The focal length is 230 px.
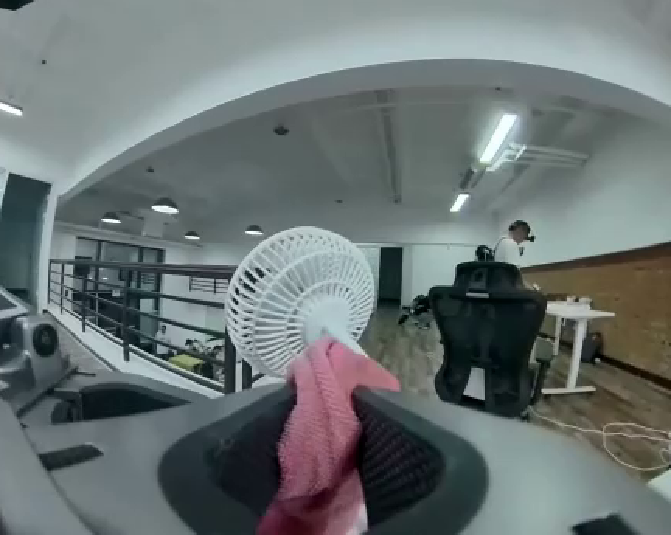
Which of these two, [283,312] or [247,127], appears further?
[247,127]

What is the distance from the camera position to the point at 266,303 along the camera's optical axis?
0.164 metres

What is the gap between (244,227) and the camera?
18.710 ft

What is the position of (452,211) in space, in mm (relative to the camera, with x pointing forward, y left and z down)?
(5054, -2740, -1295)

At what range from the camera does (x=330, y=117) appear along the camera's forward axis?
2971 mm

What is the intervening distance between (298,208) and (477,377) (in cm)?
530.2

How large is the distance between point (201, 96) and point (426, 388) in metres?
3.048

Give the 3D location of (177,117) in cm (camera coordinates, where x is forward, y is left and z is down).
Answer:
(145.2, 126.3, -121.7)

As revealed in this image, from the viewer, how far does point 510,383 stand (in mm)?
846

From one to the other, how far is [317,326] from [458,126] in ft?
12.940

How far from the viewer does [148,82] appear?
1.689m

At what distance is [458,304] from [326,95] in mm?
1398

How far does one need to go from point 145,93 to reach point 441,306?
10.926ft

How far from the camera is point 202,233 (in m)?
5.905

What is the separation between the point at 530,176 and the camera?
340.6 cm

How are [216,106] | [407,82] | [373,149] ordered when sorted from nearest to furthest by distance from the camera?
[407,82]
[216,106]
[373,149]

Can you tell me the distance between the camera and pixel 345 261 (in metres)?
0.191

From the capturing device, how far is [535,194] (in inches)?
139.66

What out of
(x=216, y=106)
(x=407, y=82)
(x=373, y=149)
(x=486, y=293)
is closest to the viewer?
(x=486, y=293)

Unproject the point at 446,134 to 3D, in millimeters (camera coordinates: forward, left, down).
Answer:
(3159, -1747, -2075)

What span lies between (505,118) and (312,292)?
308.3cm

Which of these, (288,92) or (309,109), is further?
(309,109)

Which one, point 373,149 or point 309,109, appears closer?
point 309,109
